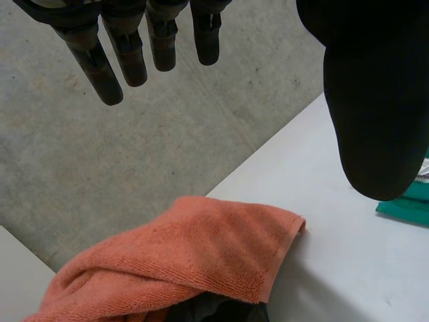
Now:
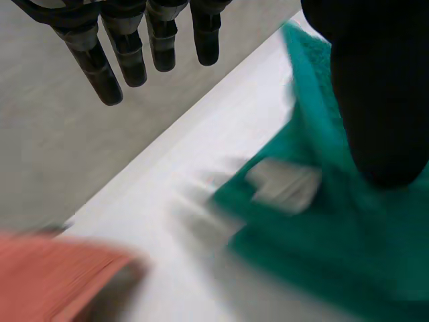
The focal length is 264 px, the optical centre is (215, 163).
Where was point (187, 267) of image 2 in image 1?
[339, 229]
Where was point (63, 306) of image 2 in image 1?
[282, 235]
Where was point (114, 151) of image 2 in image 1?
[226, 158]
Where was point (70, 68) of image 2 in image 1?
[199, 91]
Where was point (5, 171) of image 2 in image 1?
[151, 168]
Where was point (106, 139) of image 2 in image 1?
[221, 148]
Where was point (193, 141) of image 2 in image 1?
[305, 150]
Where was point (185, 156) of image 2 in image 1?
[302, 162]
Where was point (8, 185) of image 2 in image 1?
[152, 179]
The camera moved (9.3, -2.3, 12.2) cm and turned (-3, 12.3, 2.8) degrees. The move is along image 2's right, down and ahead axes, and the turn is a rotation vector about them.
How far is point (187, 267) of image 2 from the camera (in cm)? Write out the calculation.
In image 1: (339, 229)
Lens distortion: small
Corrected for the turn = (339, 229) rotated by (3, -12.3, -2.8) degrees = (277, 206)
Parallax in x = 277 - 187 = 90 px
Pixels from centre = 277 - 215 = 62 px
Depth = (focal length * move right - pixels from centre * move ahead) / parallax = (264 * 9.3 - 62 * 12.2) / 90 = (2455.2 - 756.4) / 90 = 1698.8 / 90 = 18.9 cm
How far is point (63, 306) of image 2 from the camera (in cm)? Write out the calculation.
In image 1: (282, 235)
Lens distortion: small
Corrected for the turn = (282, 235) rotated by (3, -12.3, -2.8) degrees = (226, 216)
Parallax in x = 226 - 63 = 163 px
Pixels from centre = 226 - 215 = 11 px
Depth = (focal length * move right - pixels from centre * move ahead) / parallax = (264 * 9.3 - 11 * 12.2) / 163 = (2455.2 - 134.2) / 163 = 2321 / 163 = 14.2 cm
